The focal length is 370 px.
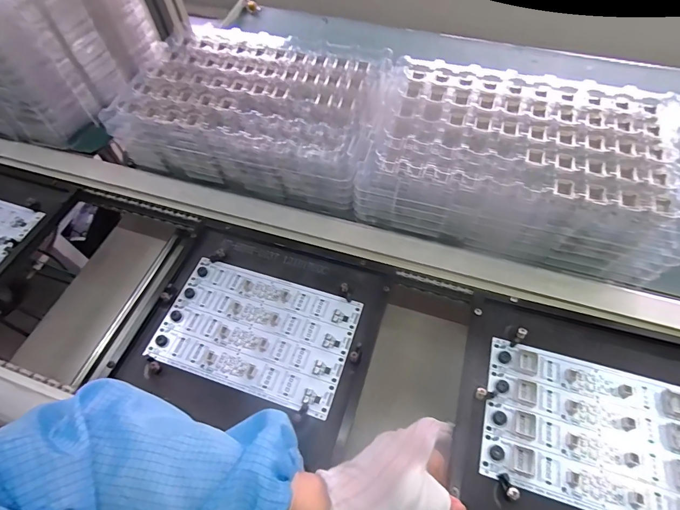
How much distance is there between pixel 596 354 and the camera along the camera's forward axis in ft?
1.231

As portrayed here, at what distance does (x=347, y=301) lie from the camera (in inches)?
16.62

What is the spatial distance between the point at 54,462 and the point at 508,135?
0.485 m

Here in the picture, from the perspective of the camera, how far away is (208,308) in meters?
0.425

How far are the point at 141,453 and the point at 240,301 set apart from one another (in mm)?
193

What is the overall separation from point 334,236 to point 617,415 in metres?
0.333

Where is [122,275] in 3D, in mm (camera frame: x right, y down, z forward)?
(-337, 32, 575)

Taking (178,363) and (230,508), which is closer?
(230,508)

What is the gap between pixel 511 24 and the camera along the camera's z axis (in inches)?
40.59

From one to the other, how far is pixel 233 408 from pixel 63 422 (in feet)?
0.572

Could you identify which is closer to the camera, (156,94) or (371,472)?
(371,472)

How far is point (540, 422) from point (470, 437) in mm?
67

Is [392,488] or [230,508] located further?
[392,488]

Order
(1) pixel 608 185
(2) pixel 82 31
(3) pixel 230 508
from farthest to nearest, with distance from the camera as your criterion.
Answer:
(2) pixel 82 31 → (1) pixel 608 185 → (3) pixel 230 508

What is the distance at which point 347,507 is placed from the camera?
0.243 meters

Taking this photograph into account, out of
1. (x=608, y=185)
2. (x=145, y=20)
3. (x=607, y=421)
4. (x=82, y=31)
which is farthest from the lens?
(x=145, y=20)

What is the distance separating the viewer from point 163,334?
409mm

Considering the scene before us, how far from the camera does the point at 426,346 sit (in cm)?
50.1

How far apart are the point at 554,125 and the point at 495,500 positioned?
38.3 cm

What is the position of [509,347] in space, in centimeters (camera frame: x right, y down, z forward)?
(17.3, 9.4, 37.9)

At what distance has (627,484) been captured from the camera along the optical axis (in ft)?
1.019

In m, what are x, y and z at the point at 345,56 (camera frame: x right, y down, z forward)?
(0.008, -0.271, 0.506)

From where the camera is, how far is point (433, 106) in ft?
1.461
